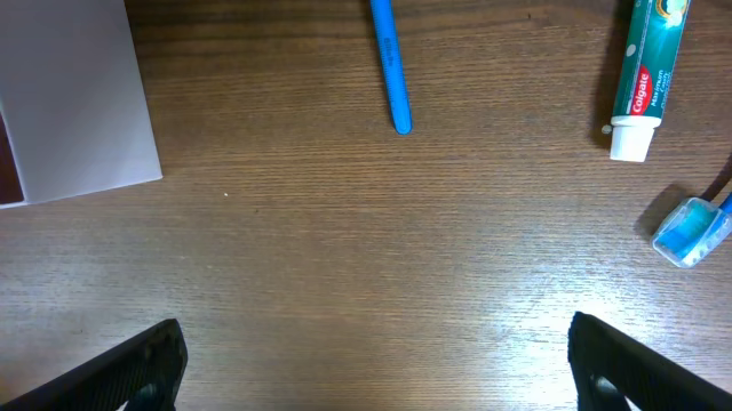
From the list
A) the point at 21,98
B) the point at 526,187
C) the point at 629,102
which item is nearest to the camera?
the point at 21,98

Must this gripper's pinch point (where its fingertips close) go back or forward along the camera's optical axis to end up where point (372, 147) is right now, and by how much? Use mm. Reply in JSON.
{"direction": "forward", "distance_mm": 135}

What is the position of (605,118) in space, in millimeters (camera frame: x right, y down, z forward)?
(140, -50, 213)

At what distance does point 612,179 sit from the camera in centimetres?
21.9

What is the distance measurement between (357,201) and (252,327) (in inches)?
4.73

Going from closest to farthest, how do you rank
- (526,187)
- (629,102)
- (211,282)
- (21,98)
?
(21,98) < (629,102) < (526,187) < (211,282)

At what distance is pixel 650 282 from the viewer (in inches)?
9.00

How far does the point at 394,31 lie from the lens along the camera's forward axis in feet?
0.664

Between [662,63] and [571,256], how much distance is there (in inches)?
4.53

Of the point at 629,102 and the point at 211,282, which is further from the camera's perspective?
the point at 211,282

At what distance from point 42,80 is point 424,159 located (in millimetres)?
195

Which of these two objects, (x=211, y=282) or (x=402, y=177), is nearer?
(x=402, y=177)

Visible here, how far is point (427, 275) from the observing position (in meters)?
0.243

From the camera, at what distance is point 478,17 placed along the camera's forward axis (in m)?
0.209

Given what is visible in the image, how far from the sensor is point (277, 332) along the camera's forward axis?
263mm

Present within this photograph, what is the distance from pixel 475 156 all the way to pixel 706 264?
155mm

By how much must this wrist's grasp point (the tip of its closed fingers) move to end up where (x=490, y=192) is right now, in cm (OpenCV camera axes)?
(7.8, -4.2, 13.3)

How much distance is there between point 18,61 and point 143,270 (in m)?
0.153

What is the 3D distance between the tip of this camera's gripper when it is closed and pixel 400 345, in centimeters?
17.4

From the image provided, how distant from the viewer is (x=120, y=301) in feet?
0.893

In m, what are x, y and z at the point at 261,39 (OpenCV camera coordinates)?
(-0.061, -0.100, 0.224)

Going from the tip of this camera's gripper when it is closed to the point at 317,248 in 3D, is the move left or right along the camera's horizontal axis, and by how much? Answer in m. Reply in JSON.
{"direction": "left", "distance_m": 0.030}

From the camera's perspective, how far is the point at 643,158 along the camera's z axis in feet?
0.651

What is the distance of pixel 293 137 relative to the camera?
23.4 centimetres

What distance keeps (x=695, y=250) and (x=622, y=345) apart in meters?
0.188

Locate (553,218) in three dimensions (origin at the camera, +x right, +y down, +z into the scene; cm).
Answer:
(11.7, 0.9, 22.7)
